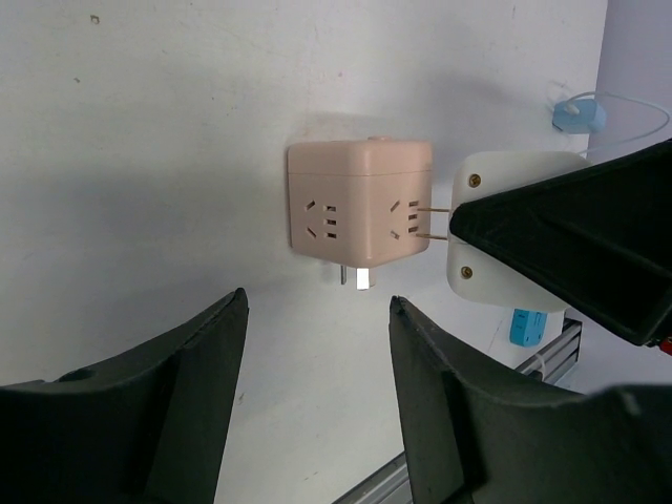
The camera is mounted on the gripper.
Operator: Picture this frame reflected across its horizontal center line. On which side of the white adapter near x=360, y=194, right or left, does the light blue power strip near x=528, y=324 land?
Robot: right
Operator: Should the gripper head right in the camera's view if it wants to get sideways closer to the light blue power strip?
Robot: yes
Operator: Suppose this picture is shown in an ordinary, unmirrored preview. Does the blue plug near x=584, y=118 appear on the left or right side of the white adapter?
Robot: right
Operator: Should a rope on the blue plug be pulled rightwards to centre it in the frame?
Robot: no
